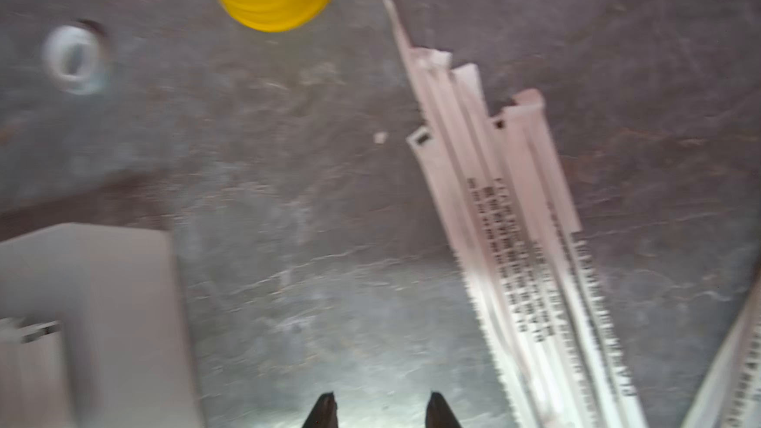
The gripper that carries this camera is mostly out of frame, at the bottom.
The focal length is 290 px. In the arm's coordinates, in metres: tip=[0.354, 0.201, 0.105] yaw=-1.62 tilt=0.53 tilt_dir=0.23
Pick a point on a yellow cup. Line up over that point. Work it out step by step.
Yellow cup: at (268, 9)
Spot straight below the gripper: (403, 337)
Error right in the image: about -0.088 m
Error up in the image: about 0.196 m
Image right, in the arm's axes = (cos(yaw), sin(yaw)) = (cos(-1.62), sin(-1.62)) = (-0.049, -0.999)
Image up, in the arm's axes = (-sin(yaw), cos(yaw)) = (0.999, -0.049)
Move = error right * image right + error up * image up = -0.088 * (-0.049, -0.999) + 0.196 * (0.999, -0.049) = (0.200, 0.078) m
New position = tip + move = (0.354, 0.201) + (0.200, 0.078) = (0.554, 0.279) m
Distance to move = sqrt(0.200^2 + 0.078^2) = 0.215 m
Lined up to begin with (within 0.02 m)? 0.215 >= 0.02, so no
